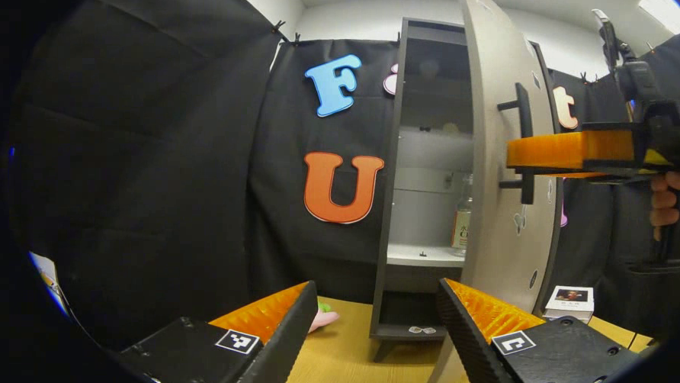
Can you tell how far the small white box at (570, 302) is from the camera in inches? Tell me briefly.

That's 14.8 inches.

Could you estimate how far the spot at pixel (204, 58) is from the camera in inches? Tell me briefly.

Close to 25.9 inches.

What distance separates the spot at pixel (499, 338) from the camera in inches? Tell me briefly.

It's 2.5 inches away.

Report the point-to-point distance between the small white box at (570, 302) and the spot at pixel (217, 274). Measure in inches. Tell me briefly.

It's about 46.7 inches.

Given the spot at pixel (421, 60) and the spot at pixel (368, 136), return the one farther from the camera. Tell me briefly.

The spot at pixel (368, 136), by depth.

